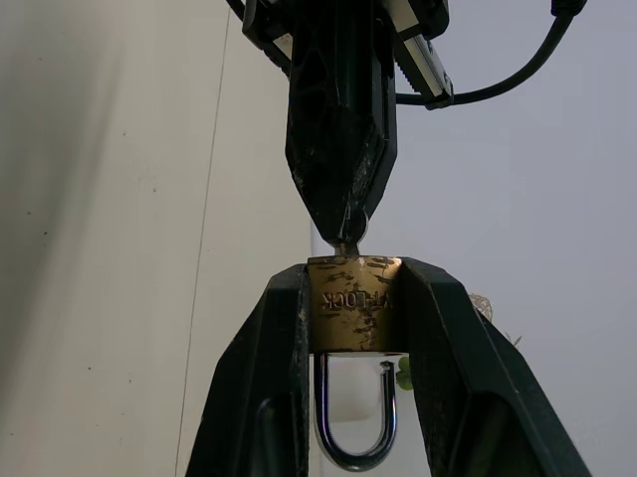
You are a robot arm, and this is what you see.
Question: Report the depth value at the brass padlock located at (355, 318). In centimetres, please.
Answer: Somewhere near 9.1cm.

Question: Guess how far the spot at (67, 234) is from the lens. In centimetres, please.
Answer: Looks like 22.2cm.

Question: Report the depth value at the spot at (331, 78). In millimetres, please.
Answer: The depth is 102mm.

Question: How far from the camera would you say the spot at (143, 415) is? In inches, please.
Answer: Around 9.9in.

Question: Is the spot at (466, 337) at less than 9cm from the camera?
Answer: yep

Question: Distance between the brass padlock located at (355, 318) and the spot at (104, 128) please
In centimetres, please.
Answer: About 24.7cm.

